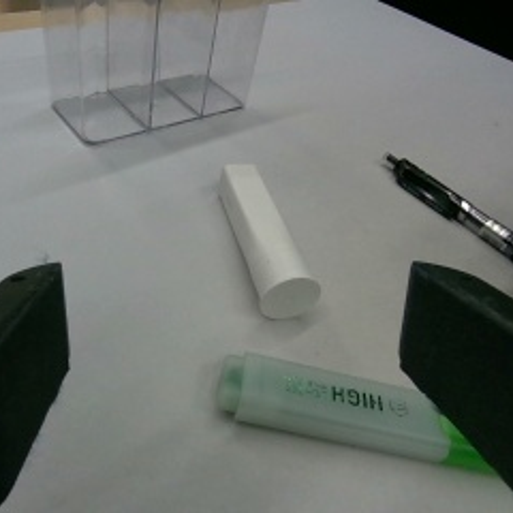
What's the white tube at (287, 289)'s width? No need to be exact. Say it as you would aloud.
two centimetres
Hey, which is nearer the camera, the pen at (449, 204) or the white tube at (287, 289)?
the white tube
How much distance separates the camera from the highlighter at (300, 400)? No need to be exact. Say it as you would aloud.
sixteen centimetres
